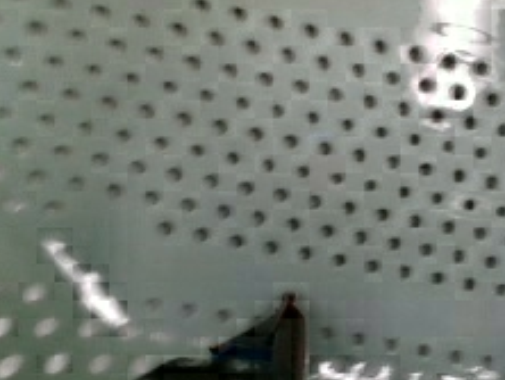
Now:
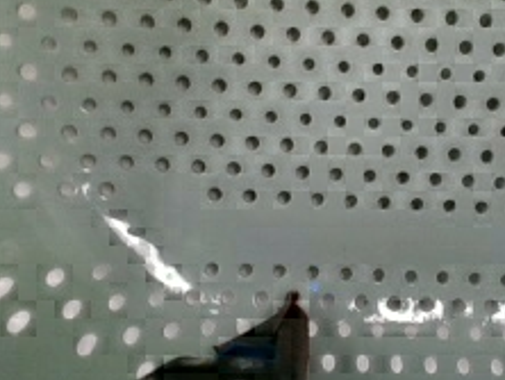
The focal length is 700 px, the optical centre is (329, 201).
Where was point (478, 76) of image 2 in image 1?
out of view
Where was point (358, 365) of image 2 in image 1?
out of view
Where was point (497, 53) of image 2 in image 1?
out of view
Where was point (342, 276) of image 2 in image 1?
out of view
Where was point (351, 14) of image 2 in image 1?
out of view
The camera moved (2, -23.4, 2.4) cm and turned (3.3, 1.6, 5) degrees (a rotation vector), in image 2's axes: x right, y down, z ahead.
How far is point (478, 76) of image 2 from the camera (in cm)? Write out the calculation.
Match in image 1: out of view, so can't triangulate
Estimated depth ≈ 17.3 cm
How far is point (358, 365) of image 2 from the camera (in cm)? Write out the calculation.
Match in image 1: out of view, so can't triangulate
Estimated depth ≈ 17.7 cm
